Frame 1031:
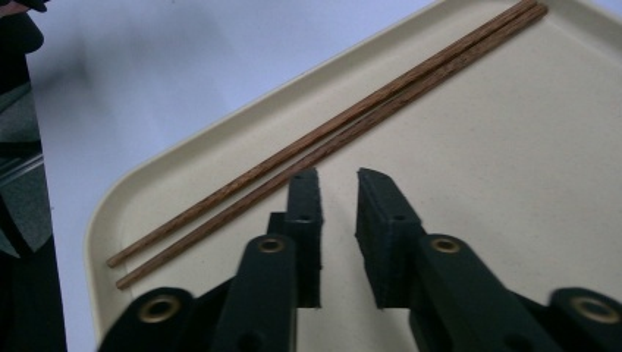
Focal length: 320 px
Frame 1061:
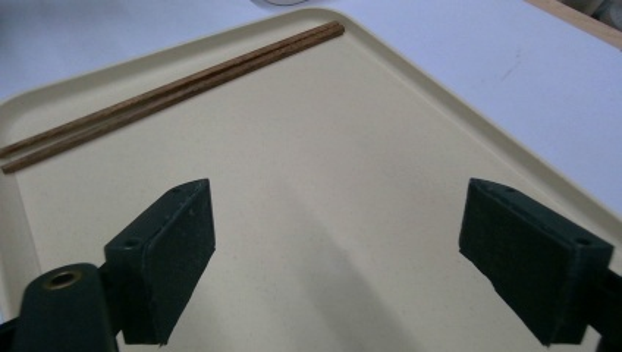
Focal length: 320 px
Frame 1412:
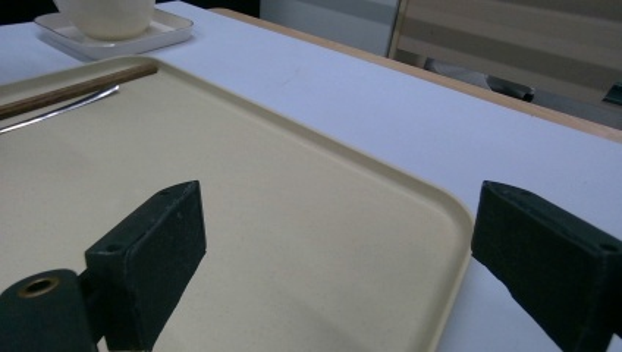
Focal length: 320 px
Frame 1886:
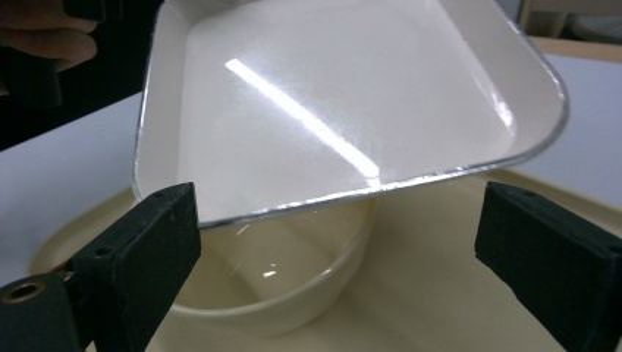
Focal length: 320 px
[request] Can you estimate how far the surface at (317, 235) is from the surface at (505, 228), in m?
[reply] around 0.14 meters
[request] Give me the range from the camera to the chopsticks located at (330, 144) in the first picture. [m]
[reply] around 0.16 meters
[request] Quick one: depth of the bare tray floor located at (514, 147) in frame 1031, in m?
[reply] around 0.14 meters
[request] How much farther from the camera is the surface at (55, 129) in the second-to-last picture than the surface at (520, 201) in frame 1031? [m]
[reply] 0.12 meters
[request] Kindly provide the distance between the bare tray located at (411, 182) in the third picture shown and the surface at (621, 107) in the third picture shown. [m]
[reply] around 1.35 meters
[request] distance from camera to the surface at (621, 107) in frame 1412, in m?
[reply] around 1.10 meters
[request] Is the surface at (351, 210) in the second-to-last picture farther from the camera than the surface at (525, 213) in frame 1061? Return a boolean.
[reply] true
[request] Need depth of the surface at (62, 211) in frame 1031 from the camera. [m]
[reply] around 0.17 meters
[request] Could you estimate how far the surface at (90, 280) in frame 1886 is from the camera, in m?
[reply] around 0.06 meters
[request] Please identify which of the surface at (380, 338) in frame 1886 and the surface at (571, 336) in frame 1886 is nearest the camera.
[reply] the surface at (571, 336) in frame 1886
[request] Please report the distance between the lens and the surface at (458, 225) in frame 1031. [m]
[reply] around 0.13 meters
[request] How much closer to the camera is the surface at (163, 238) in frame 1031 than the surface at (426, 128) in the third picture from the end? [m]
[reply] 0.07 meters
